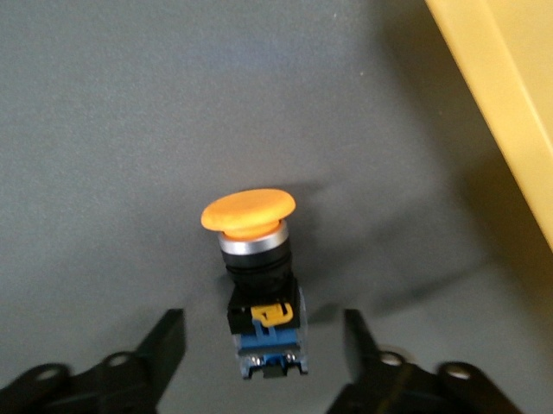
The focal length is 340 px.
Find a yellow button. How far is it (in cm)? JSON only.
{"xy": [248, 215], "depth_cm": 13.0}
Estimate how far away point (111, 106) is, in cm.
14.5
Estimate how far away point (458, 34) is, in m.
0.10
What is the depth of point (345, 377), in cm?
18.5
